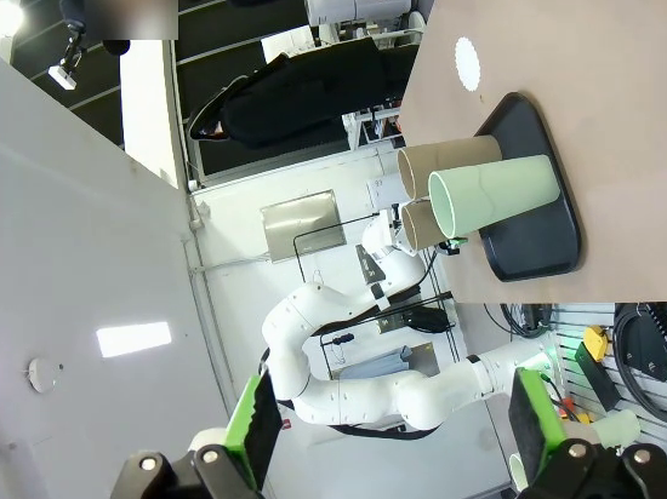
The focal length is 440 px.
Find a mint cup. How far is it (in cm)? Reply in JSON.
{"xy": [472, 198], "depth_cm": 51.0}
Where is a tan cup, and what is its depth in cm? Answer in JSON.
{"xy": [418, 161], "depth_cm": 65.4}
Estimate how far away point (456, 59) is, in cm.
73.9
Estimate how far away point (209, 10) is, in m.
4.330
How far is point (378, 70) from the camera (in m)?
2.496
